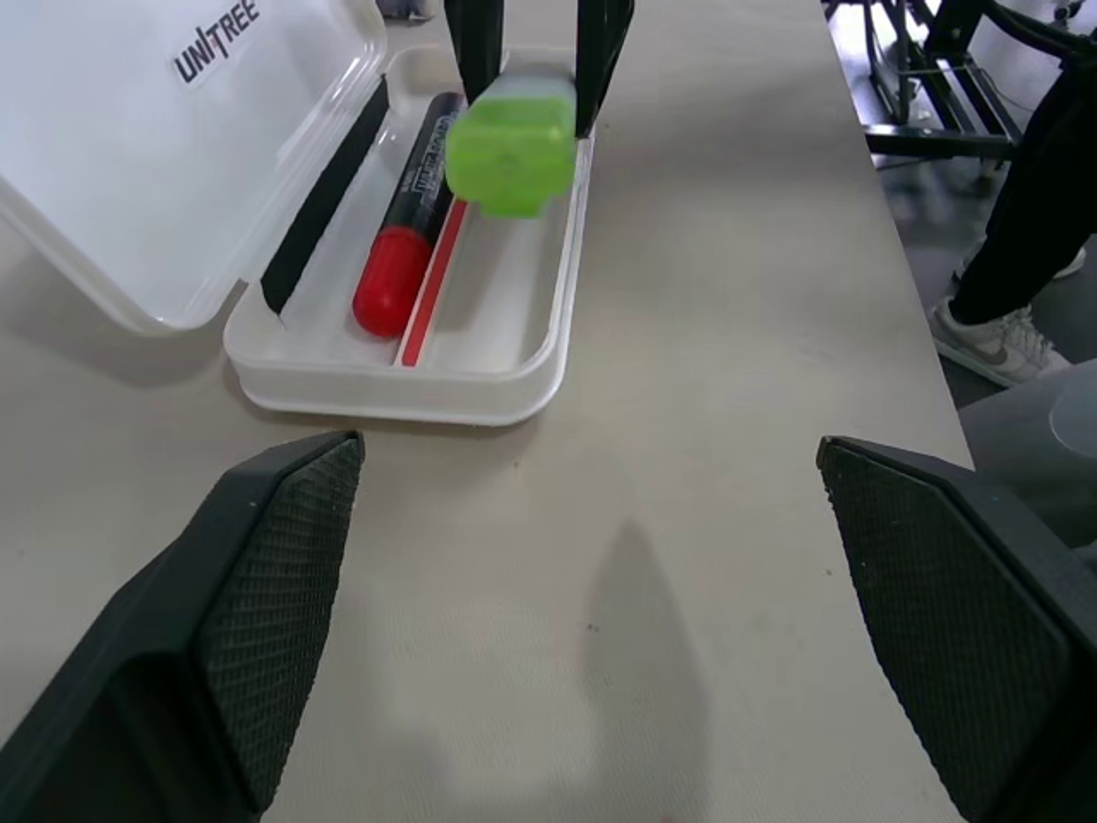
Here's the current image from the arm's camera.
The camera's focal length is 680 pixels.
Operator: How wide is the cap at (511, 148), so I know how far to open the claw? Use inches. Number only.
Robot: 1.1
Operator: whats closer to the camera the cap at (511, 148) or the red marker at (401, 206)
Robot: cap
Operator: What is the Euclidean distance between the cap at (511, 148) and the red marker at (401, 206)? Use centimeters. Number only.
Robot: 5.5
